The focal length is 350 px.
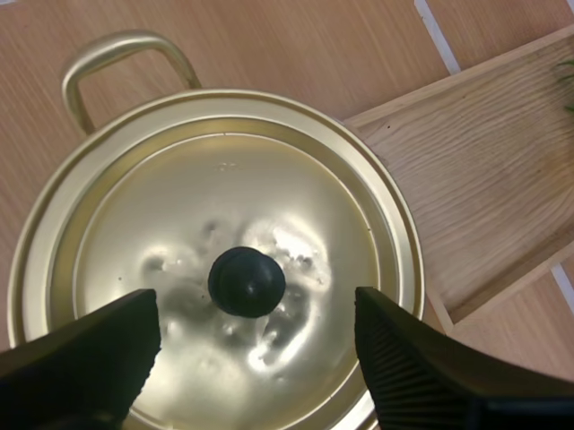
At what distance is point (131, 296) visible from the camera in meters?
0.102

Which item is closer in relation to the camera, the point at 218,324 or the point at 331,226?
the point at 218,324

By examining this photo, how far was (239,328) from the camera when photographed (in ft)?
0.469

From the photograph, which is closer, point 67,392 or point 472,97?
point 67,392

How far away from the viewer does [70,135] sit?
205mm

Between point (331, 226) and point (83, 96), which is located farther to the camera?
point (83, 96)

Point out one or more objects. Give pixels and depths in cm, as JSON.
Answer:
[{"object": "black knob", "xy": [247, 282], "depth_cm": 12.2}, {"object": "lid", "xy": [225, 198], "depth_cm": 15.5}]

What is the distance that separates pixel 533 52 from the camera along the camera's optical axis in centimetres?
27.8

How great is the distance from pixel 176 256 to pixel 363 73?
200 mm

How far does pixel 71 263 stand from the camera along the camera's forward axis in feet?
0.452

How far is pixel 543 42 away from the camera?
28.2cm

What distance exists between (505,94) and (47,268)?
1.086 ft

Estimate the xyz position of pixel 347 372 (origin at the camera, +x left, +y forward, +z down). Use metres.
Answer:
(-0.025, 0.158, 0.072)

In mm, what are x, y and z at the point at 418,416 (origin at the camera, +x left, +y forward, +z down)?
(-25, 69, 41)

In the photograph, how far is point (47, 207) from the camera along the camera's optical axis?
13.4 cm

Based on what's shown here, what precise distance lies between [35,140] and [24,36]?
0.064 m

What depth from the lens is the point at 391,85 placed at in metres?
0.268

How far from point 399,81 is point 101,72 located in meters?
0.210
